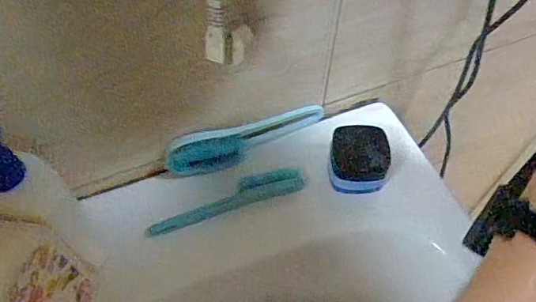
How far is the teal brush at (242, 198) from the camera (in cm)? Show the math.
Edges: (148, 228), (304, 179)
Physical span across the view ≈ 17.9 cm
Span in pixels = √((304 - 148)² + (228 - 179)²) = 164 px
Focal length ≈ 450 px
Depth = focal length · physical span / span in pixels = 450 · 17.9 / 164 = 49.1 cm
